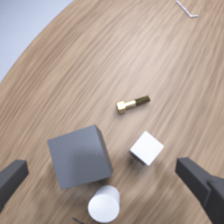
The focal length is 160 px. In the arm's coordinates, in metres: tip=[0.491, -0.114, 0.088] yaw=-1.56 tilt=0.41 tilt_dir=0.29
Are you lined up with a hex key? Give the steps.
Hex key: pixel (185, 11)
Spot straight below the gripper: (105, 166)
Gap right in the picture ~ 0.137 m
Gap up in the picture ~ 0.232 m
Picture right, in the arm's axes = (cos(yaw), sin(yaw)) = (cos(-1.56), sin(-1.56)) = (0.011, -1.000)
Picture up, in the arm's axes = (-sin(yaw), cos(yaw)) = (1.000, 0.011)
Move = gap right * picture right + gap up * picture up = 0.137 * (0.011, -1.000) + 0.232 * (1.000, 0.011) = (0.234, -0.134) m
New position = tip + move = (0.491, -0.114) + (0.234, -0.134) = (0.725, -0.248) m
Length of the move = sqrt(0.234**2 + (-0.134)**2) = 0.270 m
Lined up (within 0.02 m)? 0.270 >= 0.02, so no
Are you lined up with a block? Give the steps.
Block: pixel (146, 148)
Spot straight below the gripper: (105, 166)
Gap right in the picture ~ 0.038 m
Gap up in the picture ~ 0.015 m
Picture right, in the arm's axes = (cos(yaw), sin(yaw)) = (cos(-1.56), sin(-1.56)) = (0.011, -1.000)
Picture up, in the arm's axes = (-sin(yaw), cos(yaw)) = (1.000, 0.011)
Move = gap right * picture right + gap up * picture up = 0.038 * (0.011, -1.000) + 0.015 * (1.000, 0.011) = (0.015, -0.038) m
New position = tip + move = (0.491, -0.114) + (0.015, -0.038) = (0.506, -0.152) m
Length of the move = sqrt(0.015**2 + (-0.038)**2) = 0.041 m
Lined up (within 0.02 m)? 0.041 >= 0.02, so no
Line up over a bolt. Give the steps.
Bolt: pixel (131, 103)
Spot straight below the gripper: (105, 166)
Gap right in the picture ~ 0.026 m
Gap up in the picture ~ 0.064 m
Picture right, in the arm's axes = (cos(yaw), sin(yaw)) = (cos(-1.56), sin(-1.56)) = (0.011, -1.000)
Picture up, in the arm's axes = (-sin(yaw), cos(yaw)) = (1.000, 0.011)
Move = gap right * picture right + gap up * picture up = 0.026 * (0.011, -1.000) + 0.064 * (1.000, 0.011) = (0.064, -0.025) m
New position = tip + move = (0.491, -0.114) + (0.064, -0.025) = (0.555, -0.139) m
Length of the move = sqrt(0.064**2 + (-0.025)**2) = 0.069 m
Lined up to begin with (within 0.02 m)? 0.069 >= 0.02, so no
